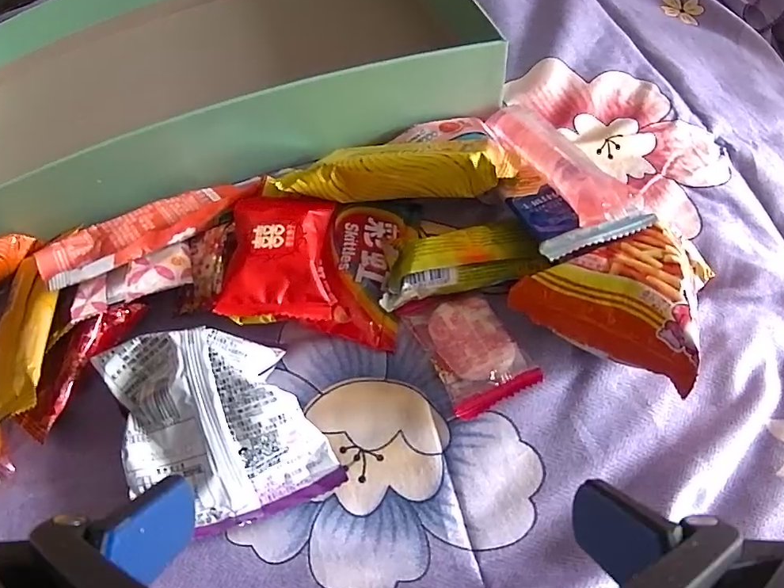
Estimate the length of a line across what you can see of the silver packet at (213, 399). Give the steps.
True size ≈ 8.3 cm
Endpoints: (194, 329), (247, 522)
Apparent size = √((247 - 194)² + (522 - 329)²) = 200 px
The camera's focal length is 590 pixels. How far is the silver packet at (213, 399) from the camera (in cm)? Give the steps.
Distance from the camera = focal length · true size / apparent size = 590 · 8.3 / 200 = 24.5 cm
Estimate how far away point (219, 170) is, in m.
0.32
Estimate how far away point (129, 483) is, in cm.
22.9
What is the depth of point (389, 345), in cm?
27.1
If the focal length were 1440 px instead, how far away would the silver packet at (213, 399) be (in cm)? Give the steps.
Distance from the camera = focal length · true size / apparent size = 1440 · 8.3 / 200 = 59.8 cm
